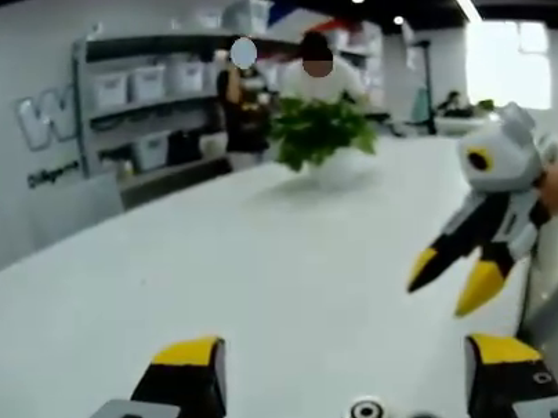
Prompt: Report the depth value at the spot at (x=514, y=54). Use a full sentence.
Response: From where the picture was taken, the spot at (x=514, y=54) is about 121.2 in away.

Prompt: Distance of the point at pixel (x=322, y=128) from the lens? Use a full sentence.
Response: In this image, the depth of the point at pixel (x=322, y=128) is roughly 32.3 in.

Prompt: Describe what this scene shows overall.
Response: A leafy green plant sits toward the far end of a long white table, with a robotic gripper with black and yellow fingertips reaching in from the right. Two people are in the background near shelves holding light-coloured bins. More yellow and black gripper fingertips appear along the bottom edge of the view.

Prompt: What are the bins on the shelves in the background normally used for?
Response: They are normally used for storing and organising items.

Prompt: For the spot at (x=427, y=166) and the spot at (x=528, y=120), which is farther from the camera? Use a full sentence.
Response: When the spot at (x=427, y=166) and the spot at (x=528, y=120) are compared by camera distance, the farther is the spot at (x=427, y=166).

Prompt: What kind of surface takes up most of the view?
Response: A smooth white tabletop

